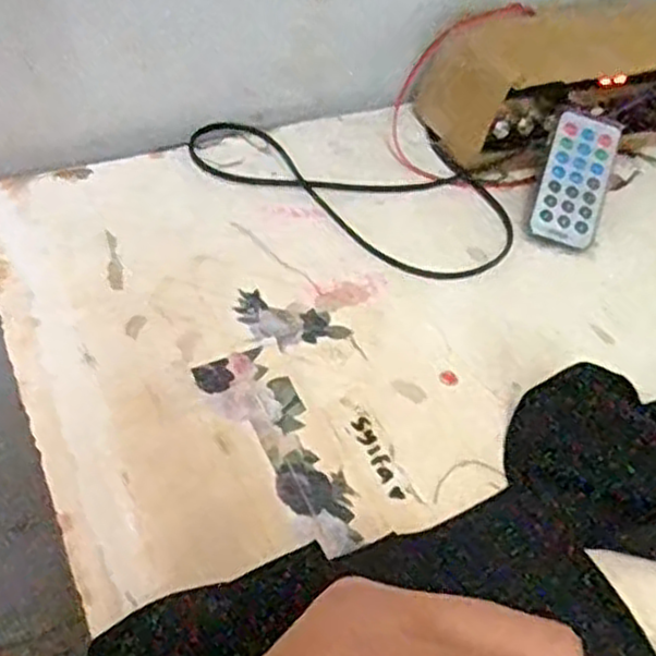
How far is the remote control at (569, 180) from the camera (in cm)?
49.7
